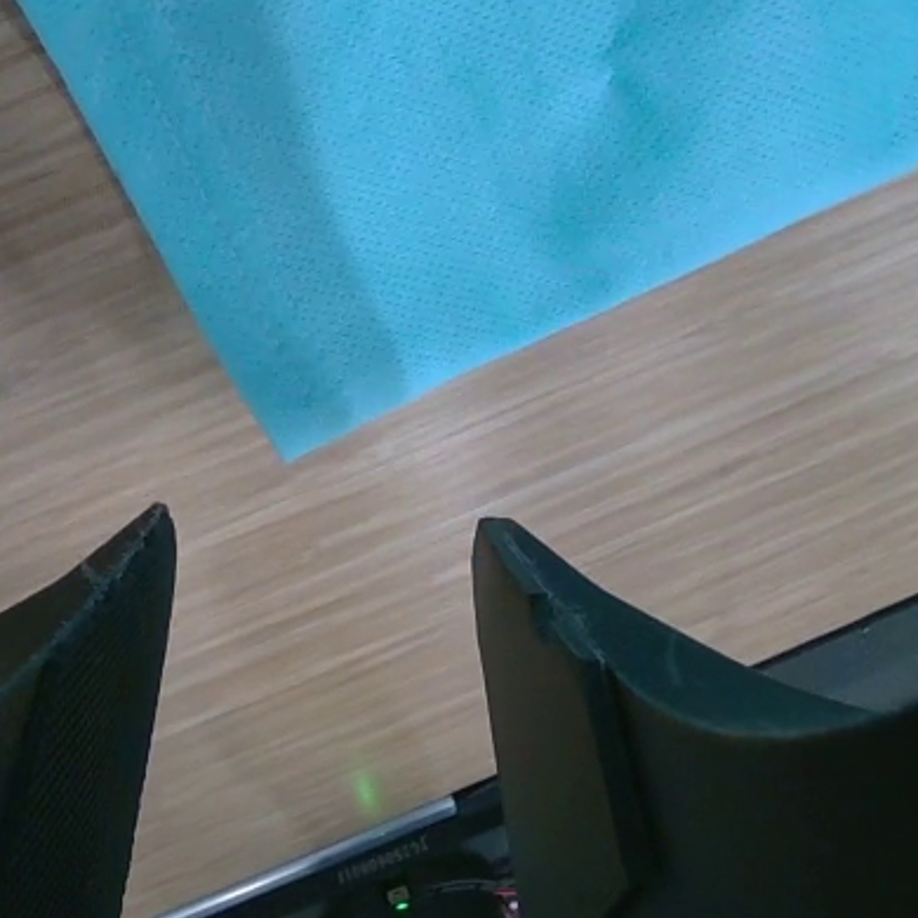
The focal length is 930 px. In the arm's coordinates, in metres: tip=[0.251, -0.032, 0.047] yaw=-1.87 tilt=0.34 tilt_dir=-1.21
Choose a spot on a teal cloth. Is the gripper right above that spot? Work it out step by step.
Teal cloth: pixel (424, 100)
Spot straight below the gripper: (284, 402)
Error right in the image ~ 0.025 m
Error up in the image ~ 0.054 m
Image right, in the arm's axes = (cos(yaw), sin(yaw)) = (cos(-1.87), sin(-1.87)) = (-0.295, -0.956)
Image up, in the arm's axes = (-sin(yaw), cos(yaw)) = (0.956, -0.295)
Move = error right * image right + error up * image up = 0.025 * (-0.295, -0.956) + 0.054 * (0.956, -0.295) = (0.044, -0.040) m
Goal = tip + move = (0.251, -0.032) + (0.044, -0.040) = (0.295, -0.072) m
Distance to move = sqrt(0.044**2 + (-0.040)**2) = 0.059 m
Lined up (within 0.02 m)? 0.059 >= 0.02, so no
